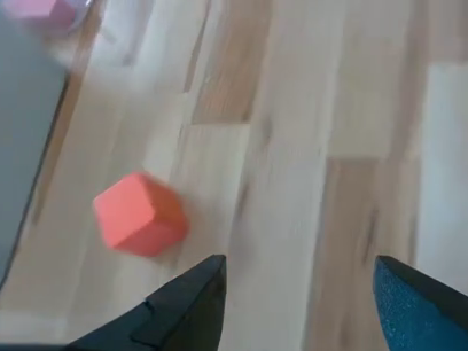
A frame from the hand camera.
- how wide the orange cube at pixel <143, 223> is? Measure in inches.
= 1.7
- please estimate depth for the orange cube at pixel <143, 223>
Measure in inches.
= 6.8
